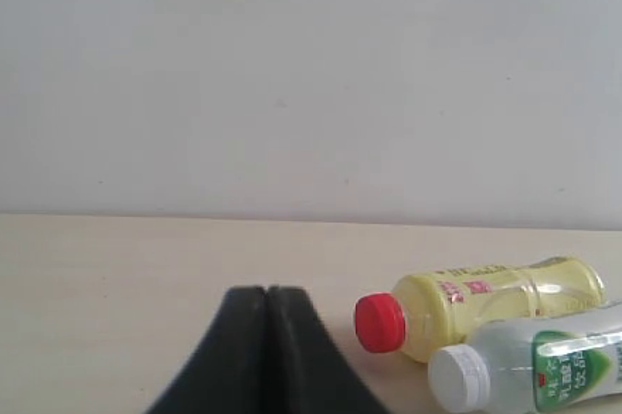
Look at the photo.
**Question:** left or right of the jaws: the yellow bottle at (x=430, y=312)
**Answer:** right

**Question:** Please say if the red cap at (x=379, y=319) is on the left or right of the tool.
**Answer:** right

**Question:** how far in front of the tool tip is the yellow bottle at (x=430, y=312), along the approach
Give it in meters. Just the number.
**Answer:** 0.318

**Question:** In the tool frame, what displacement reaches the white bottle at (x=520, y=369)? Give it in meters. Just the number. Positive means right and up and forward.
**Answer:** 0.157, -0.207, 0.260

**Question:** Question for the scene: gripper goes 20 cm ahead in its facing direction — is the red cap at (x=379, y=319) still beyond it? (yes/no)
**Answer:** yes

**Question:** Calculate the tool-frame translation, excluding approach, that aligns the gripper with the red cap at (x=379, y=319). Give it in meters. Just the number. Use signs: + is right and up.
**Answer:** 0.078, -0.210

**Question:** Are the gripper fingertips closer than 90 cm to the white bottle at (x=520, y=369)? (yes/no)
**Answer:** yes

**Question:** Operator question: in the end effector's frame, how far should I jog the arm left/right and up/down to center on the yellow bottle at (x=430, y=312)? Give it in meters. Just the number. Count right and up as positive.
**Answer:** 0.114, -0.204

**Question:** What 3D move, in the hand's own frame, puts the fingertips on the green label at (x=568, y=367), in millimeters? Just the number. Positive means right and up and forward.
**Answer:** 191, -212, 269

